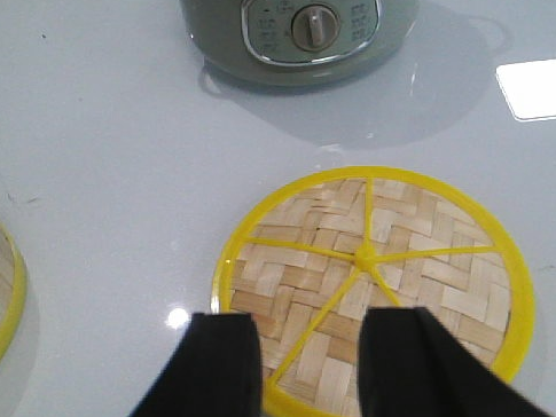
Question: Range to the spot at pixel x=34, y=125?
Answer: Roughly 57.2 cm.

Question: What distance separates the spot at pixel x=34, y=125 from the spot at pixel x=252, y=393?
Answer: I'd say 54.5 cm.

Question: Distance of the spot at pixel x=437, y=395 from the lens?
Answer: Roughly 8.7 cm from the viewpoint.

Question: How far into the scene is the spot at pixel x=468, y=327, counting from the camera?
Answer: It's 35.7 cm away.

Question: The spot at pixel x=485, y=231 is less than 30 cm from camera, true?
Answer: No

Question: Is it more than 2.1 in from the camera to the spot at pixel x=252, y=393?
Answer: Yes

